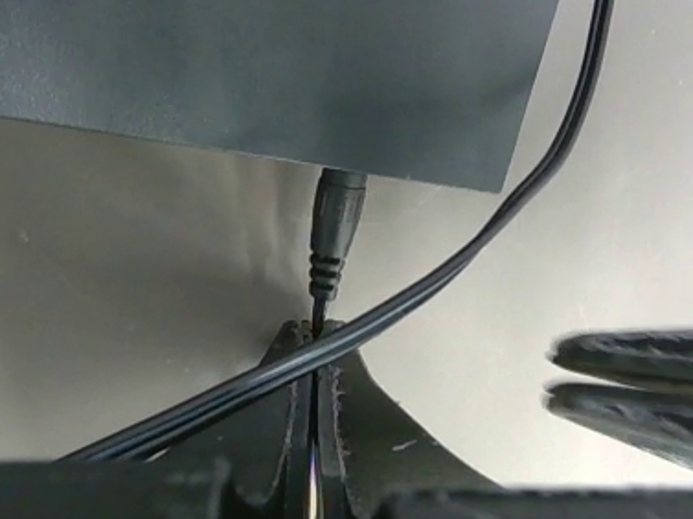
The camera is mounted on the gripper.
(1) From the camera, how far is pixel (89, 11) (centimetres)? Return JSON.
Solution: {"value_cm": 8.1}
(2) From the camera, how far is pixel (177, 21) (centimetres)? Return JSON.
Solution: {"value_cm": 8.7}
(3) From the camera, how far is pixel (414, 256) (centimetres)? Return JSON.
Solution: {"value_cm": 16.5}
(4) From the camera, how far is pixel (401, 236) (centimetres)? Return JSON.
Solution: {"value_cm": 16.1}
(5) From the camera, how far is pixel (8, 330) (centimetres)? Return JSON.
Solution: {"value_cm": 11.6}
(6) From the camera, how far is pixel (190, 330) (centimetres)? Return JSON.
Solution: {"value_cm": 13.7}
